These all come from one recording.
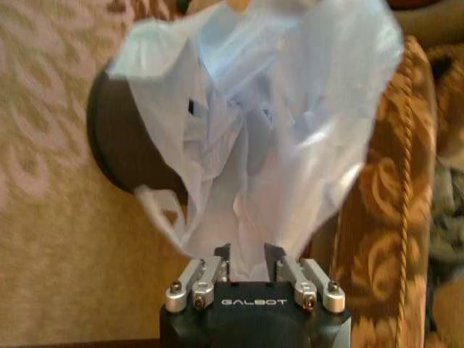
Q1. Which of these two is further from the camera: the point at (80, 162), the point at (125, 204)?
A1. The point at (125, 204).

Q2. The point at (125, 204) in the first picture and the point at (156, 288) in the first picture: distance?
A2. Approx. 17.7 centimetres.

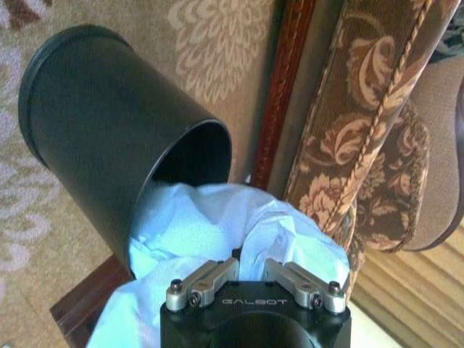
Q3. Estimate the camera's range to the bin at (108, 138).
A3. Approx. 29.7 centimetres.

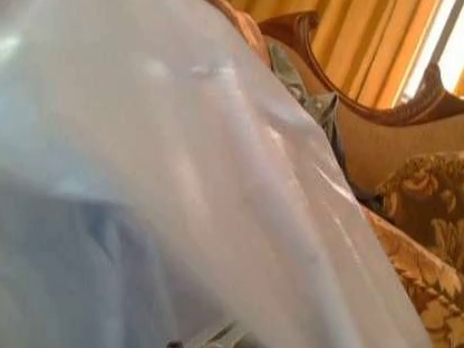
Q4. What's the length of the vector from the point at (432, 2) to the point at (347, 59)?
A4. Approx. 51.1 centimetres.

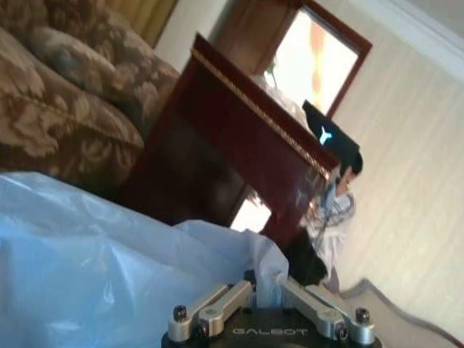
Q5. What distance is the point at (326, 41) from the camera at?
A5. Approx. 285.3 centimetres.

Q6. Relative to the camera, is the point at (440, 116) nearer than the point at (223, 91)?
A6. No.

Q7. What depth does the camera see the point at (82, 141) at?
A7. Approx. 96.2 centimetres.

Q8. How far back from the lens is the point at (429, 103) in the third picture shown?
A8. Approx. 152.5 centimetres.

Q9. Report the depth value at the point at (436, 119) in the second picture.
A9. Approx. 128.1 centimetres.

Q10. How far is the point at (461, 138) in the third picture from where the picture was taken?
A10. Approx. 144.2 centimetres.

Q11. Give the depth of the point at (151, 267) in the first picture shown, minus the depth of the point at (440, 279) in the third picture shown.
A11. -11.7 centimetres.

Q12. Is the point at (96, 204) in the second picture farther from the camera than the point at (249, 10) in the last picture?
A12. No.

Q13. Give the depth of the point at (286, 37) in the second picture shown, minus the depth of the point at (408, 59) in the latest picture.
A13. -183.0 centimetres.

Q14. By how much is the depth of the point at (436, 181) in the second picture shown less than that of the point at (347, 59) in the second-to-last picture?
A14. 77.3 centimetres.

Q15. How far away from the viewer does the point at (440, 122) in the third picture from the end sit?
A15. Approx. 128.1 centimetres.

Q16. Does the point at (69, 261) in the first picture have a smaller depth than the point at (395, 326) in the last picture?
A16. Yes.

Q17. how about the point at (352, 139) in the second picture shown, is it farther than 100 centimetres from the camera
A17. No.

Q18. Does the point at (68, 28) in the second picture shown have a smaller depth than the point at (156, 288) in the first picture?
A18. Yes.

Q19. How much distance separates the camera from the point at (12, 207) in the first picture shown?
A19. Approx. 36.7 centimetres.

